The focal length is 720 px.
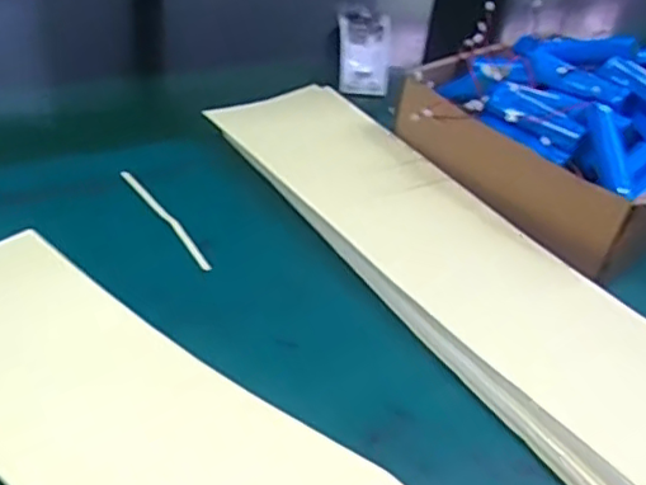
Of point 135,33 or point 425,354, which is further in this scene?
point 135,33

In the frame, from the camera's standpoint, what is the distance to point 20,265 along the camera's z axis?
42.9cm

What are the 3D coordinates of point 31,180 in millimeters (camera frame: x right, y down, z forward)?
(-202, -43, 500)

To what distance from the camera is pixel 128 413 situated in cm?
34.6

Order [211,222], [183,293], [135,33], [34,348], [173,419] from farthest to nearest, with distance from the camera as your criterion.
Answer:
[135,33]
[211,222]
[183,293]
[34,348]
[173,419]

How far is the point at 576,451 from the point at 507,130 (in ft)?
0.71

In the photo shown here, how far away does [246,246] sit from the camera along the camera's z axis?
46.8cm

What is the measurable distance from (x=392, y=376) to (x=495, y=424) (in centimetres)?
5.8

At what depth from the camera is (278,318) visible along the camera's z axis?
415 mm

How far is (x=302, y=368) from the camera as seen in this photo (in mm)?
382

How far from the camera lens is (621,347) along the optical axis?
440 millimetres

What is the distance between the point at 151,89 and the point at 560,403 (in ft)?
3.89

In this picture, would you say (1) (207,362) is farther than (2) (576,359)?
No

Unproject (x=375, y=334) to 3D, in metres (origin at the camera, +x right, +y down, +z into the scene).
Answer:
(0.030, 0.053, 0.419)

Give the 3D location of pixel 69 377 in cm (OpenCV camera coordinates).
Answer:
(-12.7, 6.8, 36.2)

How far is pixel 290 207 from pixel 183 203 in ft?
0.24

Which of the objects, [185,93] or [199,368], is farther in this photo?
[185,93]

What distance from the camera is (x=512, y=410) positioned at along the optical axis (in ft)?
1.22

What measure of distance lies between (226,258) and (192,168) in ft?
0.36

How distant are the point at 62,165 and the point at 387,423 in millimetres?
309

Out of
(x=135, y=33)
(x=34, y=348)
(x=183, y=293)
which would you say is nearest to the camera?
(x=34, y=348)

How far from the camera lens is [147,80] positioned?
1452 mm

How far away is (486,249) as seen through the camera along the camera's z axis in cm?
49.0
